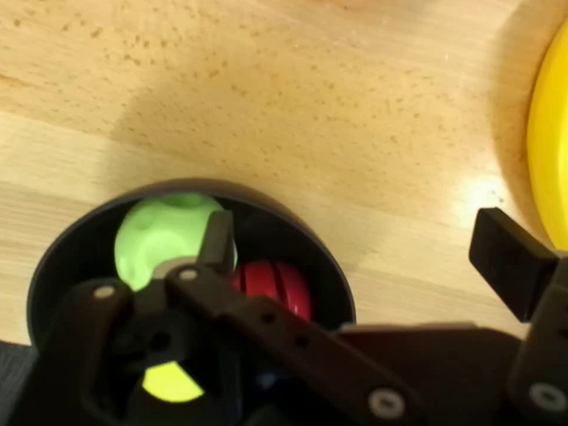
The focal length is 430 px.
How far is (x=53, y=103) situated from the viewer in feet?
0.757

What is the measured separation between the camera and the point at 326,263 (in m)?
0.228

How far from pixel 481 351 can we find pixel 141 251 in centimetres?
15.5

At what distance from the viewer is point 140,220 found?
203mm

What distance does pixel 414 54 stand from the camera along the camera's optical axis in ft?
0.779

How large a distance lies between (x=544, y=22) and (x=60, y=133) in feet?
0.876

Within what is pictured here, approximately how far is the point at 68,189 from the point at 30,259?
5.8 centimetres

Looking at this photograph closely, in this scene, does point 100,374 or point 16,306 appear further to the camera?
point 16,306

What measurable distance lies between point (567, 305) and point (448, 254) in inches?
7.85

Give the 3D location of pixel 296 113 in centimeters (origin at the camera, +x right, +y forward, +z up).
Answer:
(0.7, 24.4, 5.6)

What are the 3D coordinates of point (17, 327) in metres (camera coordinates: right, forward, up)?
(-0.178, 0.293, -0.077)

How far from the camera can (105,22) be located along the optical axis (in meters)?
0.221

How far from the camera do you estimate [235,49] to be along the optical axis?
0.746ft

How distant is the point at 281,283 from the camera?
241 mm

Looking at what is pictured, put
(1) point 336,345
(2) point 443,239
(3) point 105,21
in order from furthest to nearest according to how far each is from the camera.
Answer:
(2) point 443,239 > (3) point 105,21 > (1) point 336,345

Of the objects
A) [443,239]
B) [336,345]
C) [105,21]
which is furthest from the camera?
[443,239]

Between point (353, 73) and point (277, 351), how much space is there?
19.4 cm

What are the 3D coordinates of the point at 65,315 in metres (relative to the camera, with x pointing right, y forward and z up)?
(-0.047, 0.095, -0.022)

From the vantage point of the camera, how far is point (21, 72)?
22.5 cm

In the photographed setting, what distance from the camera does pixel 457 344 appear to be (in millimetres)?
87

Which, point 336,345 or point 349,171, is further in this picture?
point 349,171

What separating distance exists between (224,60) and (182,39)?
0.076ft

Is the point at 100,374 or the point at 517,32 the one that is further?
the point at 517,32
